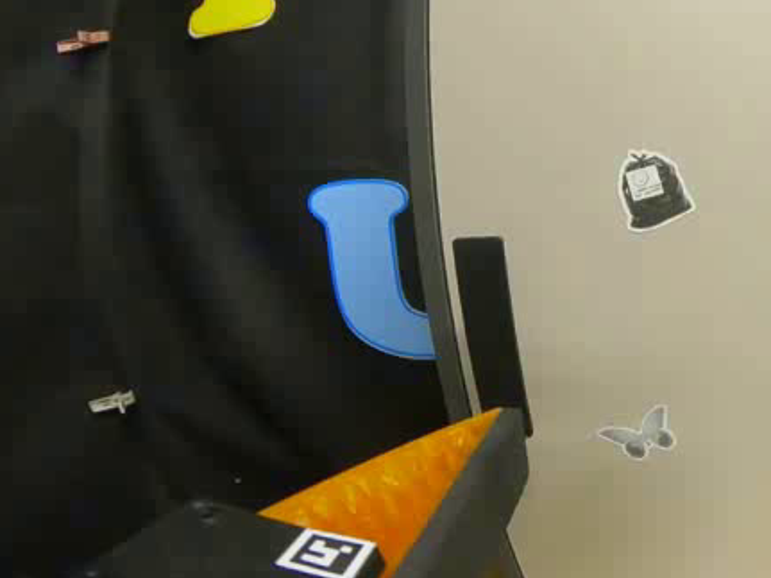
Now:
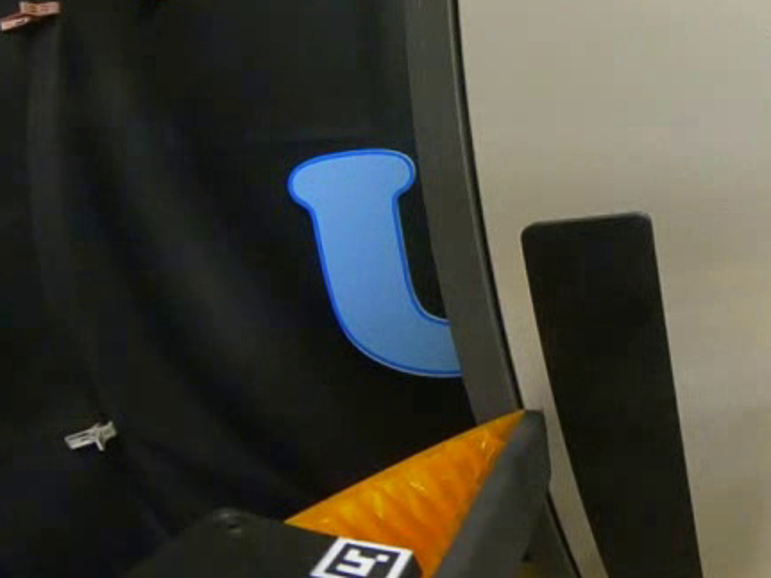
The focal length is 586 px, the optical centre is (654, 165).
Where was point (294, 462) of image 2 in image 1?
[295, 433]
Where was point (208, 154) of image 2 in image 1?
[243, 174]
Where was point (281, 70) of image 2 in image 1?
[306, 113]
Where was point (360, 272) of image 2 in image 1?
[361, 275]
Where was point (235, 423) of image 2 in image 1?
[245, 392]
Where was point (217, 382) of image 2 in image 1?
[234, 357]
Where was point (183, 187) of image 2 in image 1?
[220, 198]
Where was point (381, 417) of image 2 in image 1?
[368, 390]
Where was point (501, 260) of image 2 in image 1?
[445, 255]
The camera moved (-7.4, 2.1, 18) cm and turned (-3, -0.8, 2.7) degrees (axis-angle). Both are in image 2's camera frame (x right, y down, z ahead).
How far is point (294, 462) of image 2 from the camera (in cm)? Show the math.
In image 1: (295, 433)
Lens distortion: too large to triangulate
Depth ≈ 55.0 cm
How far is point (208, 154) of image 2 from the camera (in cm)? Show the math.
In image 1: (243, 174)
Lens distortion: too large to triangulate
Depth ≈ 54.6 cm
